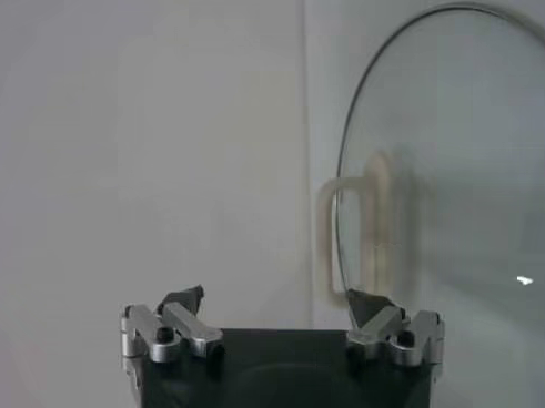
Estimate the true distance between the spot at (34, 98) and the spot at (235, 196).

27.6 cm

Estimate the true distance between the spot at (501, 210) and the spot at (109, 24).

46.6 cm

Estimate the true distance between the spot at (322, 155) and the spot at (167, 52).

23.5 cm

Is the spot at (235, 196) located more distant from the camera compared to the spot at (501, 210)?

yes

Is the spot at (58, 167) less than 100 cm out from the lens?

yes

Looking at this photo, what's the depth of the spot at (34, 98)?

43.6 cm

